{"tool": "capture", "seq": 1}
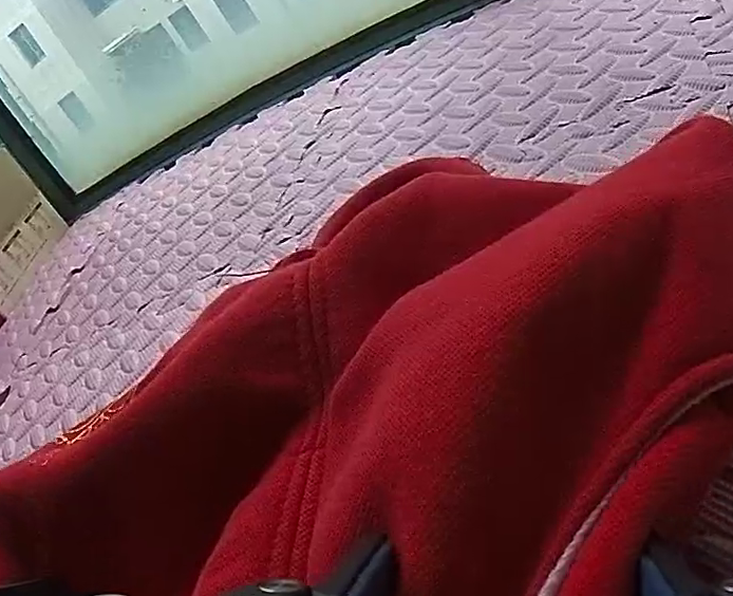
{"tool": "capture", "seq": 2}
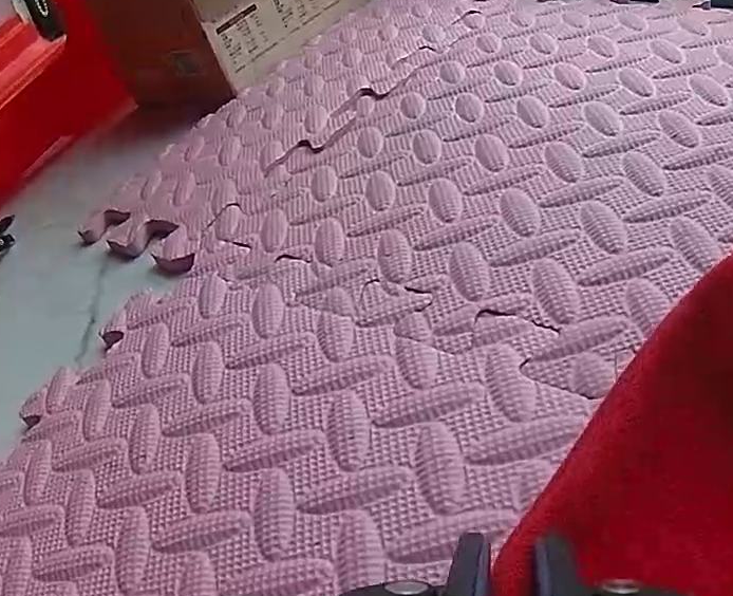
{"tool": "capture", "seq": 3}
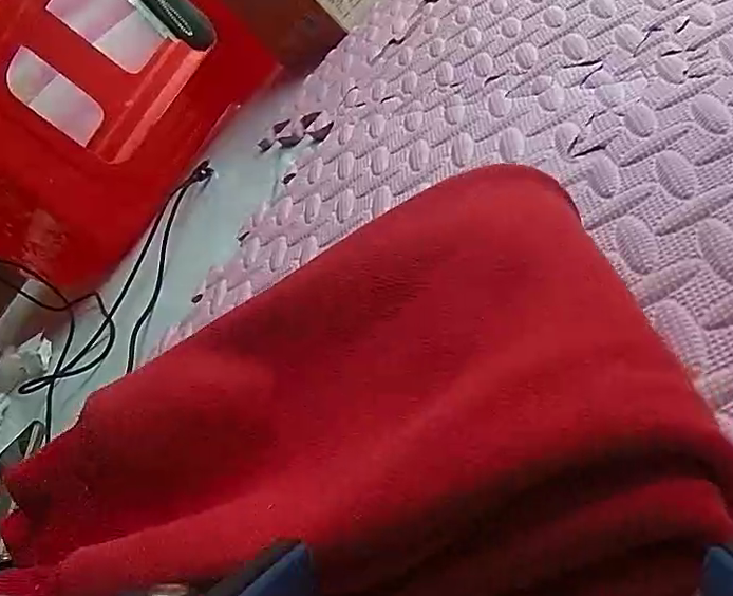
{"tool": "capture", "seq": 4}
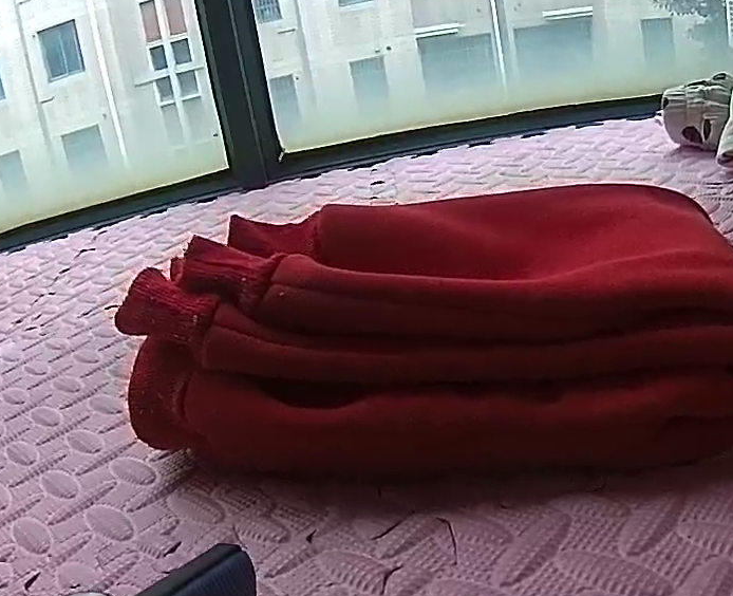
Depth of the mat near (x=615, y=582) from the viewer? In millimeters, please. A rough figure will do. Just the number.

196

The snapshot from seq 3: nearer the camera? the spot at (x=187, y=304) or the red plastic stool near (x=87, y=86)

spot at (x=187, y=304)

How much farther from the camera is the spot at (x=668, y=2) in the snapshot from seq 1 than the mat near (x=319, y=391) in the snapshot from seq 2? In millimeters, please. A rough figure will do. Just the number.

171

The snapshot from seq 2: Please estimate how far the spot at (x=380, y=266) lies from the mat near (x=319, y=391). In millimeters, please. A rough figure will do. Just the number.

68

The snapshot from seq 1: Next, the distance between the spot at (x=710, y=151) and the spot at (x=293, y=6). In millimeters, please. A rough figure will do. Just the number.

628

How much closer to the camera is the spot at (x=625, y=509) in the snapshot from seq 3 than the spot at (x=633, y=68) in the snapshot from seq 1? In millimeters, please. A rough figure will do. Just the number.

266

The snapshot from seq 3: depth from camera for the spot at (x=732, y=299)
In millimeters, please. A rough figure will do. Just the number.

228

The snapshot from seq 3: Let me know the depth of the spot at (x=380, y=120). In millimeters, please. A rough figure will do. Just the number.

527

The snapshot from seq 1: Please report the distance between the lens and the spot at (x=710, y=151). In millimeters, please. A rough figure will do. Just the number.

187

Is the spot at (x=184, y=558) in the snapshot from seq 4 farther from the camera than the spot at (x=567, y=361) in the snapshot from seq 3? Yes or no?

yes

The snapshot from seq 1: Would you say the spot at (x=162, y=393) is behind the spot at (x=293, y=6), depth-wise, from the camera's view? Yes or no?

no

